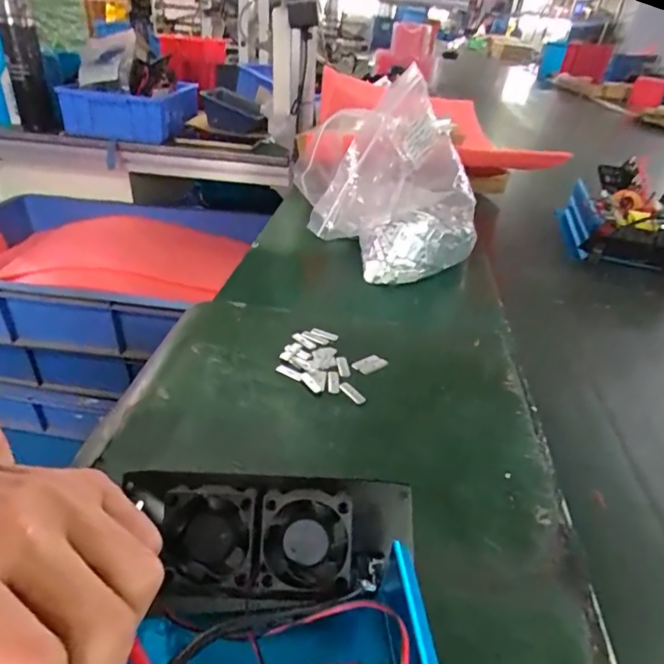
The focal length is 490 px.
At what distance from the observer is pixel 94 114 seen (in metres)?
0.911

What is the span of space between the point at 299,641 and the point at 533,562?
131mm

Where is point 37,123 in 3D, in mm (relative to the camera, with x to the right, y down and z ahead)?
(-569, -402, 946)

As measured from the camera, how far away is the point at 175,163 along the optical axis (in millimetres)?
973

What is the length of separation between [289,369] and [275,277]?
6.98 inches

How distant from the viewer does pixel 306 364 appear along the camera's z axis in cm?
39.7

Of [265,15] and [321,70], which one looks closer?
[321,70]

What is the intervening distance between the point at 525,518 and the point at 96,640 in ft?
0.753

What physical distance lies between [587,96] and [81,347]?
1.603m

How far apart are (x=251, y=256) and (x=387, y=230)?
16.6 cm

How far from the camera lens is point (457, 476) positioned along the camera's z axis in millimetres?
317

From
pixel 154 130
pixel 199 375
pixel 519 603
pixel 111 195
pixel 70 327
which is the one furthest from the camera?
pixel 111 195

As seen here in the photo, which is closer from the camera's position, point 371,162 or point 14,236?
point 371,162

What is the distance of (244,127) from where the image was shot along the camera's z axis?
102.5cm

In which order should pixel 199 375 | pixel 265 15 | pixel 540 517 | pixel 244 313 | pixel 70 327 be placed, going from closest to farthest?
pixel 540 517, pixel 199 375, pixel 244 313, pixel 70 327, pixel 265 15

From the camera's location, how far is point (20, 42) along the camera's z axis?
2.787 feet

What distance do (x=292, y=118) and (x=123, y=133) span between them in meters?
0.323

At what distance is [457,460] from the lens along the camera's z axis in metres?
0.326

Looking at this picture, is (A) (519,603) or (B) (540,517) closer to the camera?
(A) (519,603)

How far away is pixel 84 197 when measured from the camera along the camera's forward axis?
106.8 cm

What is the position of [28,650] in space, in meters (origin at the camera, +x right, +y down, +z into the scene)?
(-0.080, 0.084, 0.129)

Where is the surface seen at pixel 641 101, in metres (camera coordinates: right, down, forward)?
(1.027, -0.763, 1.624)

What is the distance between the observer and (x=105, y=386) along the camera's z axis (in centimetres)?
87.2
